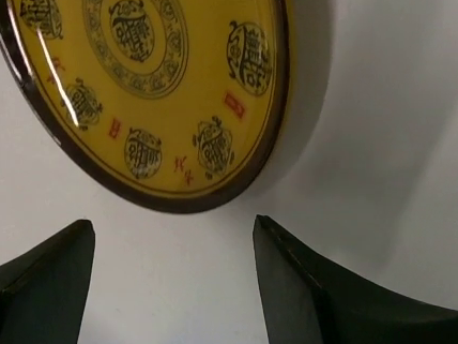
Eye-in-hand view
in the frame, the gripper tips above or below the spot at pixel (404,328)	above
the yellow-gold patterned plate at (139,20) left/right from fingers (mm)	left: 13
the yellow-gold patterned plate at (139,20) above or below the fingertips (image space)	above
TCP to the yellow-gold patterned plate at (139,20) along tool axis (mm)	62
